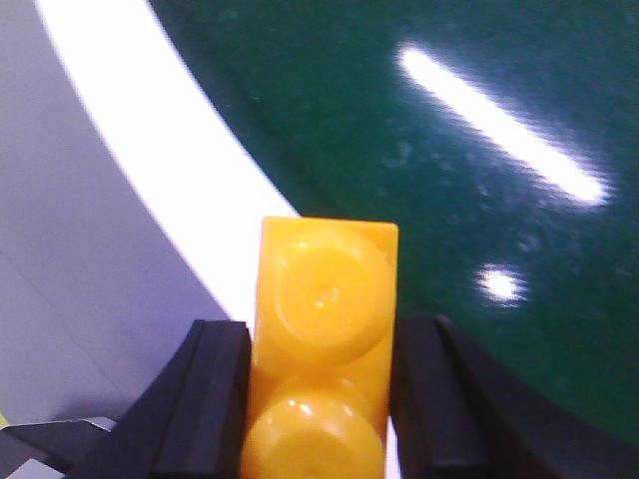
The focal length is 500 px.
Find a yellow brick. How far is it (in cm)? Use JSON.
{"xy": [322, 330], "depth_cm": 10.1}
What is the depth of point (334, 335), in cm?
10.1
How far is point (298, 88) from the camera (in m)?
0.36
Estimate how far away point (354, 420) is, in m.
0.10
